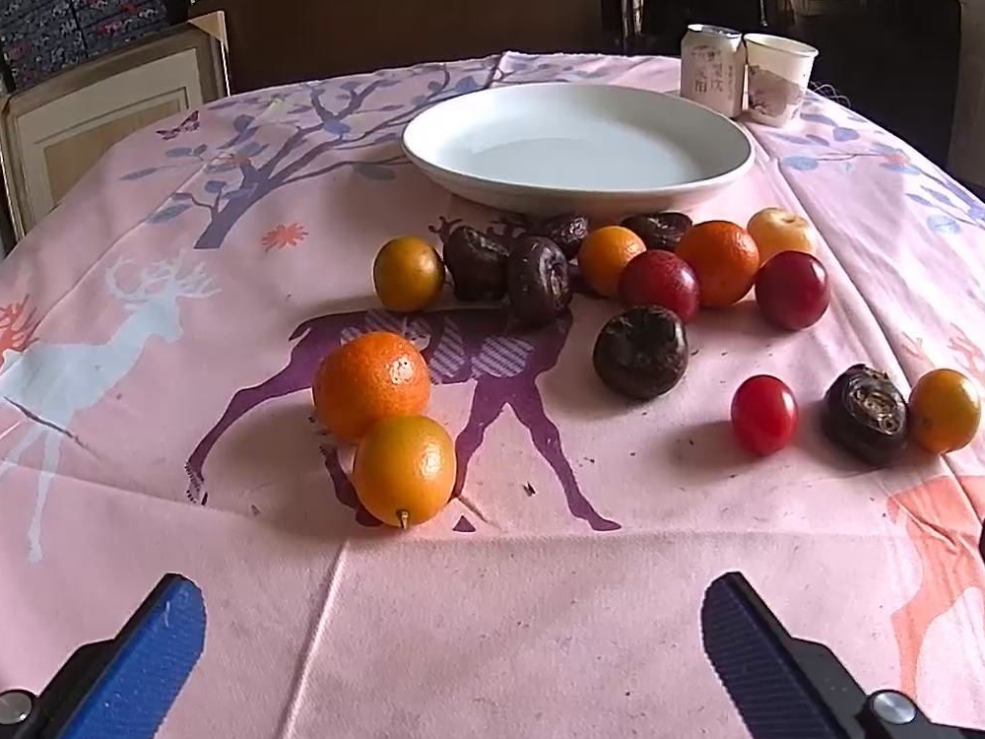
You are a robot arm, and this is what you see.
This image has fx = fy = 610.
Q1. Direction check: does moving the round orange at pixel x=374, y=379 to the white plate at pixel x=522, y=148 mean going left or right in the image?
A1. right

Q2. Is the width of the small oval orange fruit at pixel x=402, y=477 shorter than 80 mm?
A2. yep

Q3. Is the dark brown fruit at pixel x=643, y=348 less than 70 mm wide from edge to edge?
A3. yep

